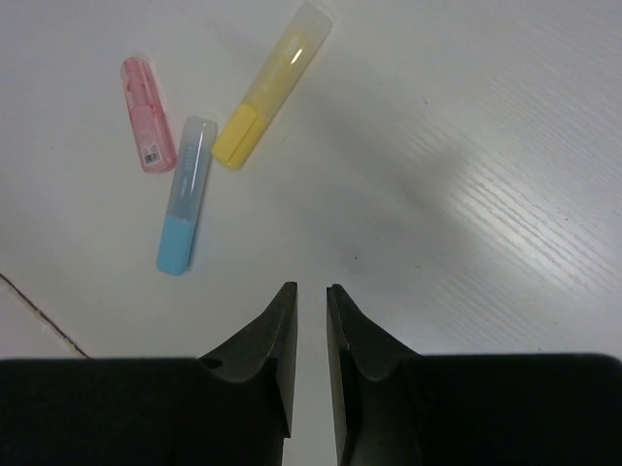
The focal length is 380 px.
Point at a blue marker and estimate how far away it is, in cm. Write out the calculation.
Position in the image: (192, 157)
Edge pixels: (169, 274), (202, 118)
Size in pixels = √((202 − 169)² + (274 − 118)²) = 159 px
True size ≈ 11.7 cm
Distance from the camera = focal length × true size ÷ size in pixels = 380 × 11.7 ÷ 159 = 28.0 cm
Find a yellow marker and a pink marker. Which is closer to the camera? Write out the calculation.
Yellow marker: pixel (309, 26), depth ≈ 24.1 cm
Pink marker: pixel (150, 125), depth ≈ 27.8 cm
Depths: 24.1 < 27.8
Closer to the camera: yellow marker
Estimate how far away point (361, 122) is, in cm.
24.4
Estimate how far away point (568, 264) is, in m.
0.222
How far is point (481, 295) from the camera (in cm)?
23.9
